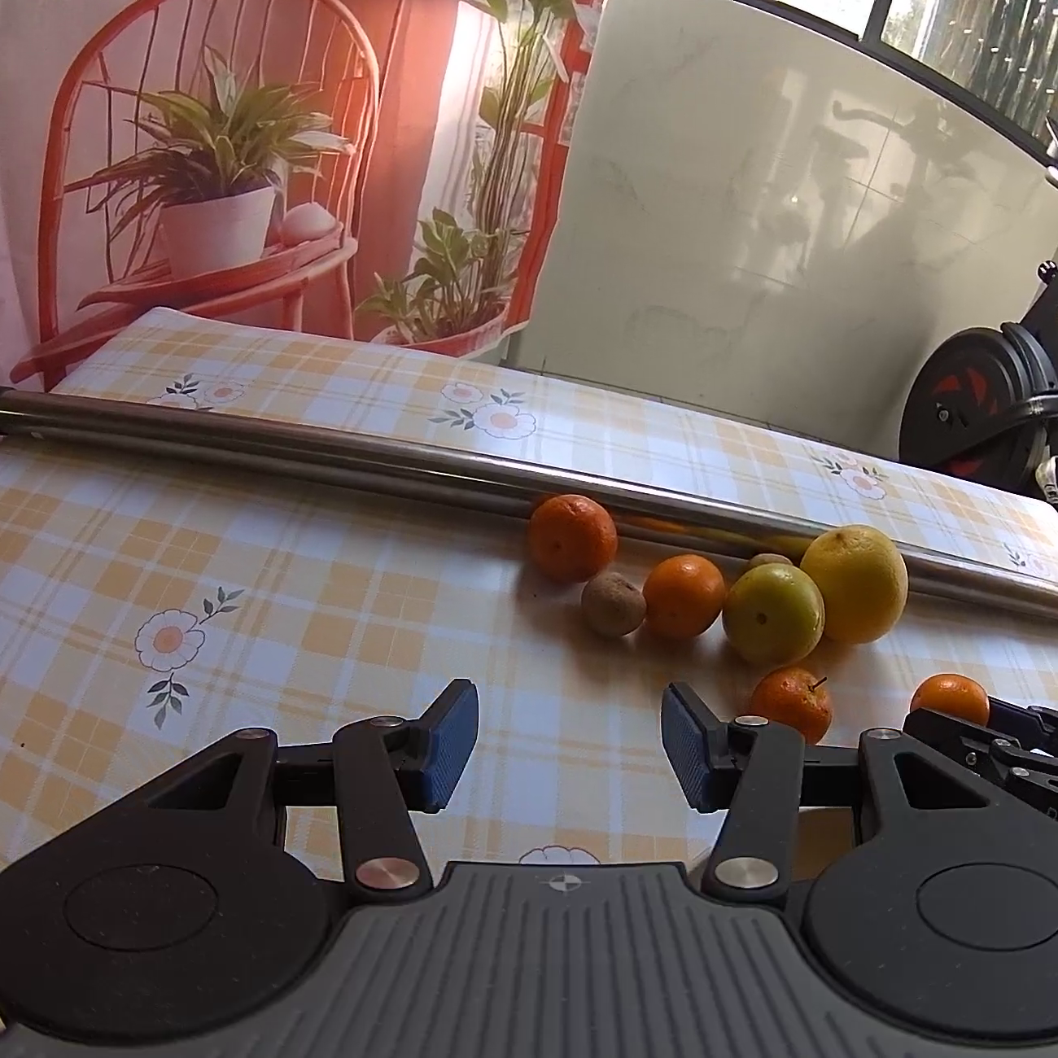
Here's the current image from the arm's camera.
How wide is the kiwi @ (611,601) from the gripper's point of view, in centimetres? 2.5
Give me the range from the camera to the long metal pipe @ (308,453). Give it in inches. 10.6
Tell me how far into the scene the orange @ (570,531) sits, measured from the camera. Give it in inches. 10.1
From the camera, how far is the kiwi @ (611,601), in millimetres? 246
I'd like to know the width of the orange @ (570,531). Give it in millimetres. 38
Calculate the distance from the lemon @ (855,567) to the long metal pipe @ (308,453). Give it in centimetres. 25.9
